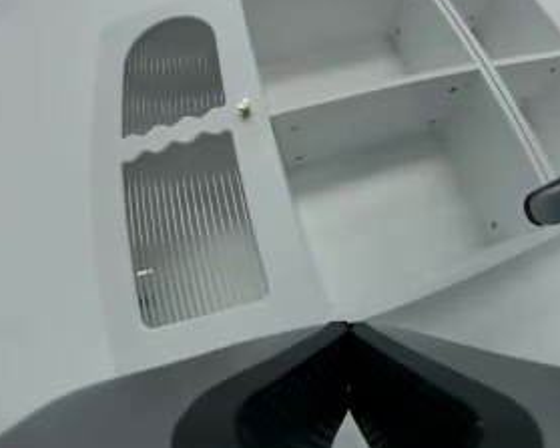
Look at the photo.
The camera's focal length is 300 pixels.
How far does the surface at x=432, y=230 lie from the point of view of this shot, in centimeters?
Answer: 60.4
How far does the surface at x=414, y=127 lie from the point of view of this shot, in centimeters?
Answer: 60.6
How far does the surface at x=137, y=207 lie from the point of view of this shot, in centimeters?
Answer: 44.4
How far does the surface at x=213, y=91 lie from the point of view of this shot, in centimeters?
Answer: 46.1
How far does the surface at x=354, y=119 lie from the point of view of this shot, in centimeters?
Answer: 51.6
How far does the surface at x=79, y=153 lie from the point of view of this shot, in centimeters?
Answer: 76.8
